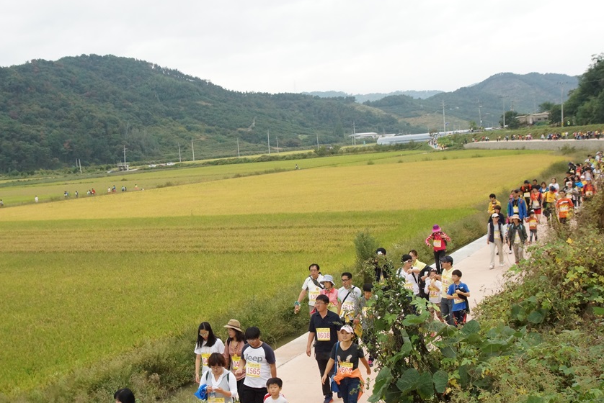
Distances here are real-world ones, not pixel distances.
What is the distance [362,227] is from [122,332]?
52.9 feet

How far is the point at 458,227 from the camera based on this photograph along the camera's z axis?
913 inches

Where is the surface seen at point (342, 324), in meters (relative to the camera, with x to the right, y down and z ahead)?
(0.59, 1.77, 8.66)

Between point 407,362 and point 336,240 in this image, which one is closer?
point 407,362

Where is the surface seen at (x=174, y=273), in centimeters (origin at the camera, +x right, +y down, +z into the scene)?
(-445, 249, 2069)

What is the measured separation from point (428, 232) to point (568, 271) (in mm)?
13243

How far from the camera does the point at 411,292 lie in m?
5.83

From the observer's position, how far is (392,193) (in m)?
42.4

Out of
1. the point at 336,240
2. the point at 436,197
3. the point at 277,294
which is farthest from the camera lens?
the point at 436,197

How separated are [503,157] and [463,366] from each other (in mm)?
65118

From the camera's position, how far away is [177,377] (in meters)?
11.0

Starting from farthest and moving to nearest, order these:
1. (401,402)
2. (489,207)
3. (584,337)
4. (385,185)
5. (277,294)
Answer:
(385,185) > (489,207) > (277,294) > (584,337) > (401,402)

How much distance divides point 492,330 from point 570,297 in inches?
98.0

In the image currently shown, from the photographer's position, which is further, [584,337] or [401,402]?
[584,337]

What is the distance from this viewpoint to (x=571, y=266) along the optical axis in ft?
29.9

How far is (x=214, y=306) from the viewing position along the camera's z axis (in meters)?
15.0

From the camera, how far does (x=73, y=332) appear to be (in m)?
14.1

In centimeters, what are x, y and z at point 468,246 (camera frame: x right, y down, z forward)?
(550, 150, 2005)

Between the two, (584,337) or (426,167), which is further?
(426,167)

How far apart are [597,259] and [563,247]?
602 mm

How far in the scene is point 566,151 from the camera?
59932 millimetres

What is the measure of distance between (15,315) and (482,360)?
14281mm

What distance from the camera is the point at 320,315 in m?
8.75
